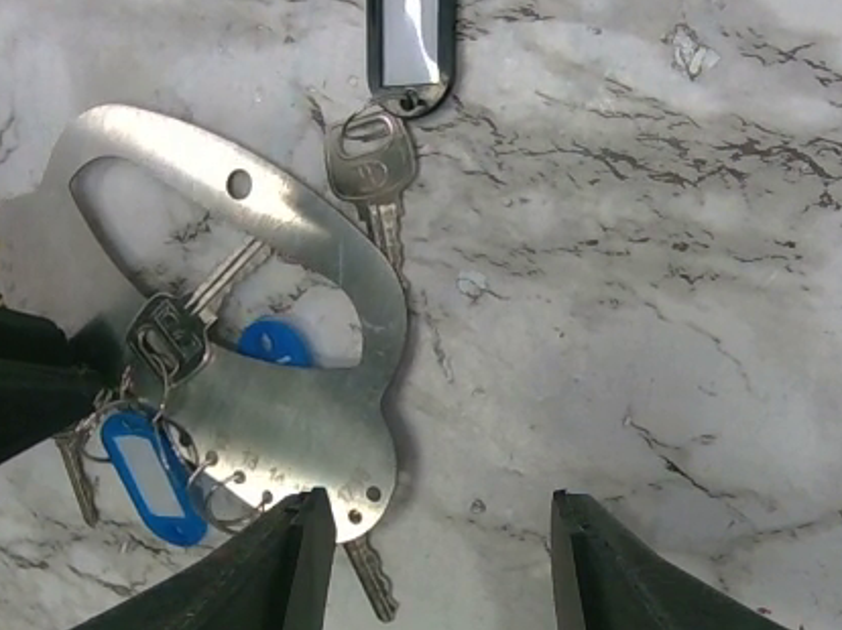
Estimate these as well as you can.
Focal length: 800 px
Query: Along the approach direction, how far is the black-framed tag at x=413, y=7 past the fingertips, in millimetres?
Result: Still 105 mm.
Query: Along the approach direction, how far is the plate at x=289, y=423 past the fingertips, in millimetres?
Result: Still 55 mm.
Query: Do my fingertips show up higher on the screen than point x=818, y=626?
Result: Yes.
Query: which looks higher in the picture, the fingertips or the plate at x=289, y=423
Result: In the picture, the plate at x=289, y=423 appears higher than the fingertips.
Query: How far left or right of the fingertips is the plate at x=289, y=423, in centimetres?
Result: Maybe 4.2 cm left.
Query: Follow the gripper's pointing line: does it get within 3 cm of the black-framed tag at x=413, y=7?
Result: no
